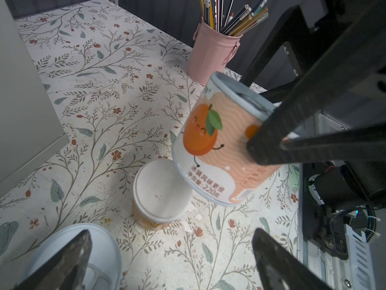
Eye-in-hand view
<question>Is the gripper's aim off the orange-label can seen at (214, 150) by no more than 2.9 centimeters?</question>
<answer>no</answer>
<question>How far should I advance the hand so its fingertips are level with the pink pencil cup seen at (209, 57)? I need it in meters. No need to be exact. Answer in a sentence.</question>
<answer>Measured along the approach axis, the fingertips are short of the pink pencil cup seen at (209, 57) by 0.34 meters.</answer>
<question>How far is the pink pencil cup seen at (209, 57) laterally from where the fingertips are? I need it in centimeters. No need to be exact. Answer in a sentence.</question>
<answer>In the left-right direction, the pink pencil cup seen at (209, 57) is displaced from the claw by 9 centimeters to the right.</answer>
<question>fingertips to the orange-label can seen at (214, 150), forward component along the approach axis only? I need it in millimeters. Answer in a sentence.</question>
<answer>In the gripper's forward direction, the gap from the tips to the orange-label can seen at (214, 150) measures 25 millimeters.</answer>
